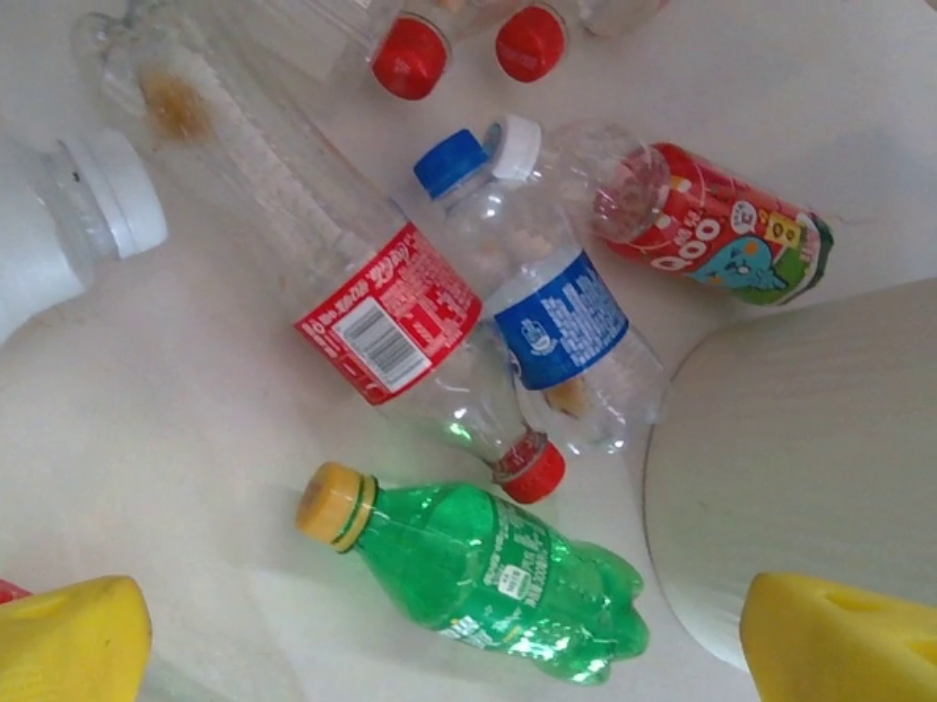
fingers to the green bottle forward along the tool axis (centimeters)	11
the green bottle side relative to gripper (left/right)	right
